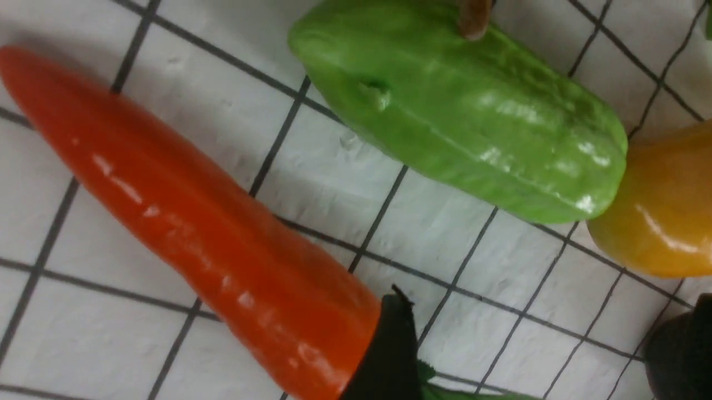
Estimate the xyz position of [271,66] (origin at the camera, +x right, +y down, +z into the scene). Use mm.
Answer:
(-27, -43, 154)

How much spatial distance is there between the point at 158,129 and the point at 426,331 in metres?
0.135

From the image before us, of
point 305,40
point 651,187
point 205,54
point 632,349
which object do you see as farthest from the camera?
point 632,349

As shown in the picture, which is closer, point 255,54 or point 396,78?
point 396,78

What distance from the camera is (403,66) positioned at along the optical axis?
12.6cm

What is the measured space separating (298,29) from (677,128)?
0.643ft

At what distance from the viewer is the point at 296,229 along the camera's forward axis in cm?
17.3

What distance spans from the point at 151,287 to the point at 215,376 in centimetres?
4.2

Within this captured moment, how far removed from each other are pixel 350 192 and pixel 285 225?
3.1cm

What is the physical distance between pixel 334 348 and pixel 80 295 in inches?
3.08

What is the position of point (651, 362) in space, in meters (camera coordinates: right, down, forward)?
(0.158, 0.085, 0.273)

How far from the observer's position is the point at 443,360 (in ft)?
0.725

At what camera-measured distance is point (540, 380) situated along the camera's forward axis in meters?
0.253

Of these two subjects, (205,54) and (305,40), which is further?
(205,54)

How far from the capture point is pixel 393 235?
0.190 m

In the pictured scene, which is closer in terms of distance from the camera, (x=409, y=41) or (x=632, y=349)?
(x=409, y=41)

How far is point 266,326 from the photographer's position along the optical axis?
5.64 inches

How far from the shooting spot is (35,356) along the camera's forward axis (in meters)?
0.153

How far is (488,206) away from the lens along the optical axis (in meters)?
0.203

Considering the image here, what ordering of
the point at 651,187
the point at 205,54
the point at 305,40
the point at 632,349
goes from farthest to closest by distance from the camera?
the point at 632,349 → the point at 651,187 → the point at 205,54 → the point at 305,40

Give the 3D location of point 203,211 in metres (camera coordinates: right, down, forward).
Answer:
(-0.042, 0.002, 0.135)

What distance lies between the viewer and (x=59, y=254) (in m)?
0.147

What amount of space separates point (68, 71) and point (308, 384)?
4.25 inches
